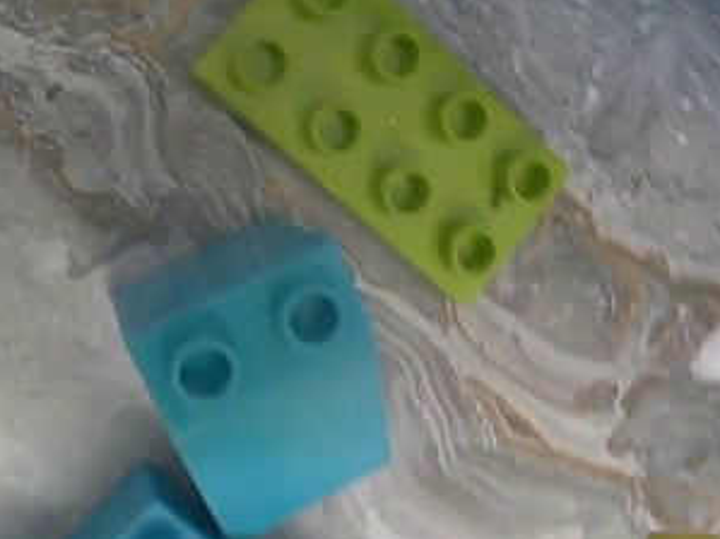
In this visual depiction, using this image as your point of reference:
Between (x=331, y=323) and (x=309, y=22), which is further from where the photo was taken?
(x=309, y=22)

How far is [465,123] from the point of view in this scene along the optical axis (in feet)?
0.53

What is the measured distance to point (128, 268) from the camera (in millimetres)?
159

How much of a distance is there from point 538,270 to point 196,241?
0.216 feet

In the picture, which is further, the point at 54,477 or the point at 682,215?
the point at 682,215

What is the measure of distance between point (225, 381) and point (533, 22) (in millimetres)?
93

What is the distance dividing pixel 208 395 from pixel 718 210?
0.12 m

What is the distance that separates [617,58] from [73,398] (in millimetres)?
118

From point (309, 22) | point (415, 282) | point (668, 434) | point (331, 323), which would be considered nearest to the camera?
point (331, 323)

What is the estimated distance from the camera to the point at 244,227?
0.539 feet

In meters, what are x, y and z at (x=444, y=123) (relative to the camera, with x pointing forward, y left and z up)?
(0.158, -0.014, 0.024)

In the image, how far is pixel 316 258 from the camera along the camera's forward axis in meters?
0.13

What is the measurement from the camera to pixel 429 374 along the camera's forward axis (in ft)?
0.59

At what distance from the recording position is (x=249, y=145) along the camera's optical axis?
16.3 cm

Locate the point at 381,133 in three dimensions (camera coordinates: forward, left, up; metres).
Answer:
(0.160, -0.003, 0.023)

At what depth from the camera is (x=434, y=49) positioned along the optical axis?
16.0 cm

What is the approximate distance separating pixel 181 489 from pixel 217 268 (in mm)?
46

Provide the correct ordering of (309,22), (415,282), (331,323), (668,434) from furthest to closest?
(668,434), (415,282), (309,22), (331,323)

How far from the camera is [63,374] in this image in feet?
0.52

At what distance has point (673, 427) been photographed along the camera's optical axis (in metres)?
0.20

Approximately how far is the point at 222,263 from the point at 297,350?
0.02 m

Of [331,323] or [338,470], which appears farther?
[338,470]

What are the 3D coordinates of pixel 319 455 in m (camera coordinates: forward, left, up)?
(0.152, 0.007, -0.030)
